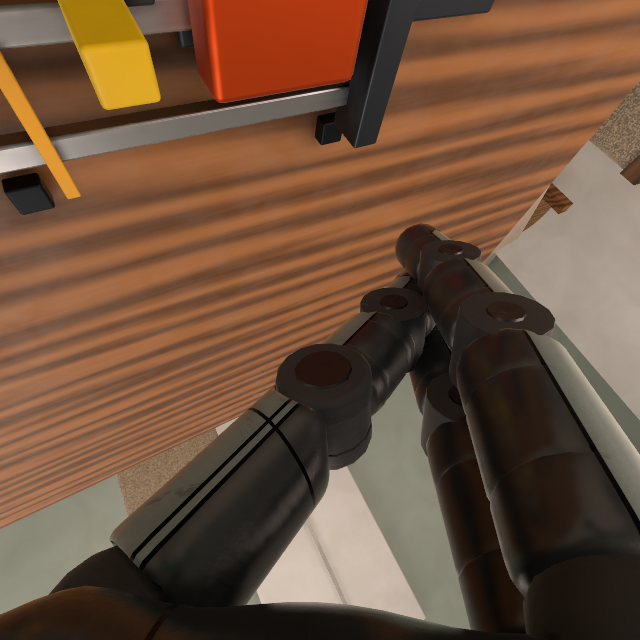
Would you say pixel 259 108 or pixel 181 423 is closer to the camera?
pixel 259 108

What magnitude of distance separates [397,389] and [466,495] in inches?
136.52

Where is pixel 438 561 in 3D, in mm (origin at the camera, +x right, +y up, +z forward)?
(899, -1831, 2798)

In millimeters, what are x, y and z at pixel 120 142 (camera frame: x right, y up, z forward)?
(-122, 108, 225)

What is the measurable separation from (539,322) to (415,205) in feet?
1.660

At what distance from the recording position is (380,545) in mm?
2697

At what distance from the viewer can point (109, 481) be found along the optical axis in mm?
2753

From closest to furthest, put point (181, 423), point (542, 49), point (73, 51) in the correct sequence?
1. point (73, 51)
2. point (542, 49)
3. point (181, 423)

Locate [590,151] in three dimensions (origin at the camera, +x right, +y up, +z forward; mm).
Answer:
(1758, 1095, 2398)

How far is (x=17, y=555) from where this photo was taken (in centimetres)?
247.8

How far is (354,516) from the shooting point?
9.067 feet

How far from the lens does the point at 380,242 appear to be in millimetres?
581

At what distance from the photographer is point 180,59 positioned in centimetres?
23.8

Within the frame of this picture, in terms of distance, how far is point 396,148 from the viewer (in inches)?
16.25

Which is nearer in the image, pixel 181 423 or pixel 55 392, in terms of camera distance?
pixel 55 392

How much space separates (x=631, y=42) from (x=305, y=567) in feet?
9.834

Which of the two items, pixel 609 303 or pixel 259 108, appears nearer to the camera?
pixel 259 108

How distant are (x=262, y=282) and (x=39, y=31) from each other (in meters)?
0.355

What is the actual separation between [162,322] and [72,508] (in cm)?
299.8

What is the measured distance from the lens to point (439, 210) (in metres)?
0.587

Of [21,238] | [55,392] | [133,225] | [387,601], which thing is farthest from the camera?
[387,601]

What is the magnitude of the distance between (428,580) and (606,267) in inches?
101.95

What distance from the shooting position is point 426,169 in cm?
47.5
